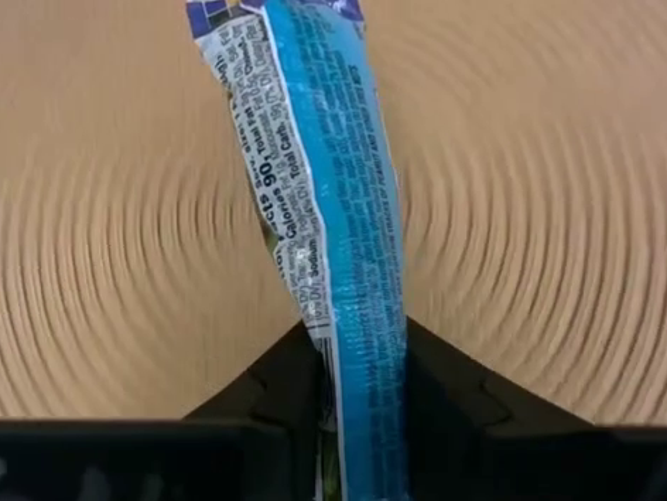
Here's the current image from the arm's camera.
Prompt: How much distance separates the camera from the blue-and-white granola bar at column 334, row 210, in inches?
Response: around 3.3 in

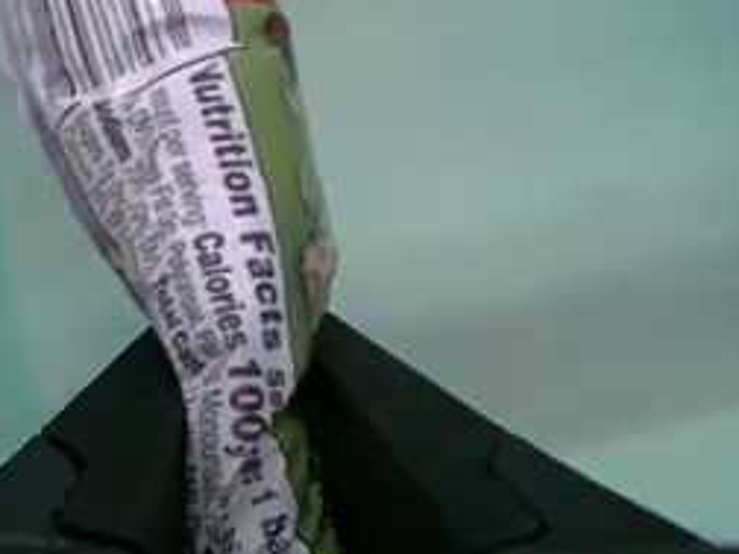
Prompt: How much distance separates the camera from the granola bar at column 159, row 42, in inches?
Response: around 3.6 in

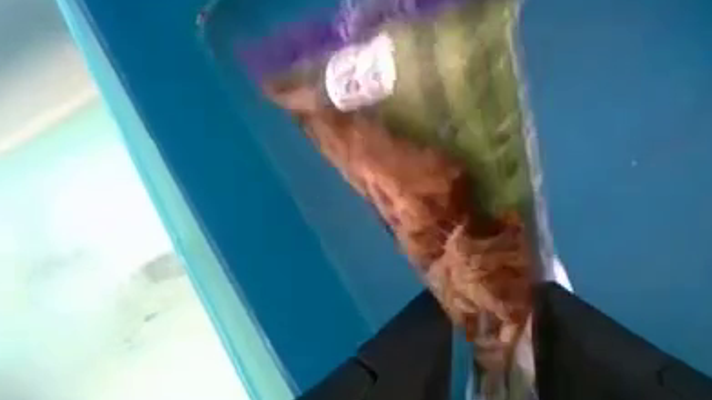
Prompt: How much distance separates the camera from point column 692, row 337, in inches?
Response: around 6.2 in

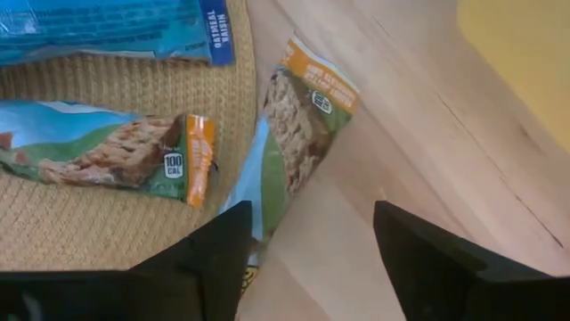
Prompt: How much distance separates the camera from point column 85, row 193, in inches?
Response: around 5.2 in

